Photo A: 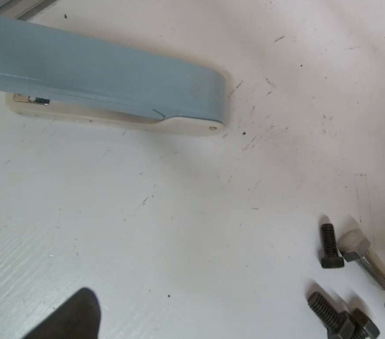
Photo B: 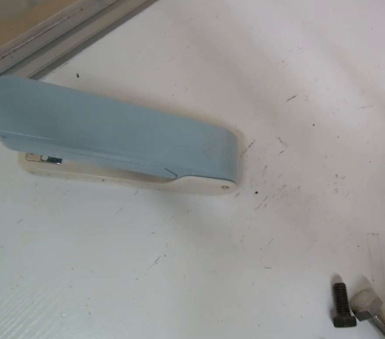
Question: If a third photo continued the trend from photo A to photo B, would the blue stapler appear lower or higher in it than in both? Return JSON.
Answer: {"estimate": "lower"}

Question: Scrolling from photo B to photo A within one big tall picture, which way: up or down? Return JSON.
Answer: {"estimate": "down"}

